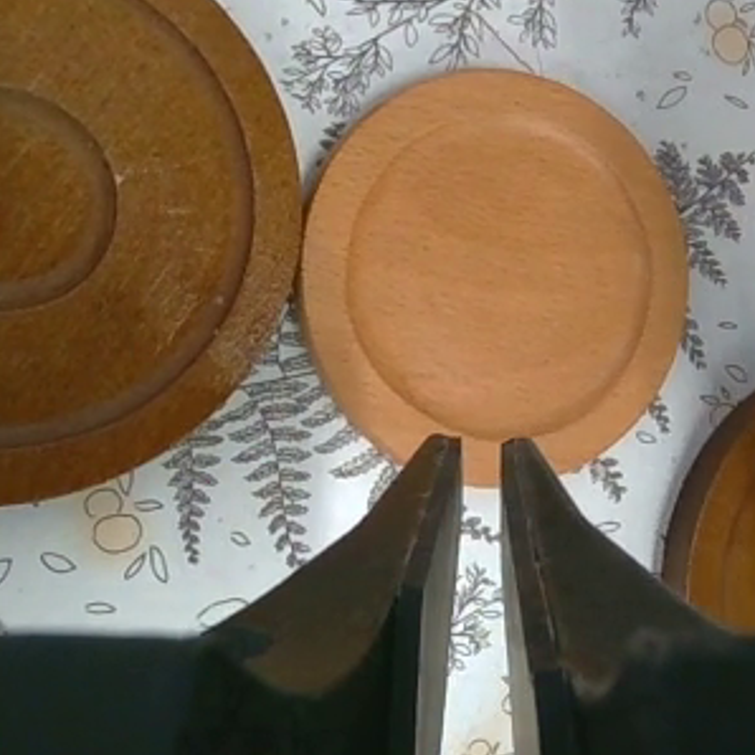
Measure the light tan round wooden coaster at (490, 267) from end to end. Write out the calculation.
Actual size ≈ 8.8 cm
Endpoints: (494, 69), (494, 480)
Size in pixels = 480 - 69 = 411 px
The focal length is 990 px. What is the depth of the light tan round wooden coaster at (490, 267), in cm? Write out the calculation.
Depth = focal length * actual size / size in pixels = 990 * 8.8 / 411 = 21.2 cm
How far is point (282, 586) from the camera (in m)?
0.091
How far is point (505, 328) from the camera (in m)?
0.213
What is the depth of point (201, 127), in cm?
18.6
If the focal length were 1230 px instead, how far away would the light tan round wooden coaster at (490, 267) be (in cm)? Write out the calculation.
Depth = focal length * actual size / size in pixels = 1230 * 8.8 / 411 = 26.3 cm
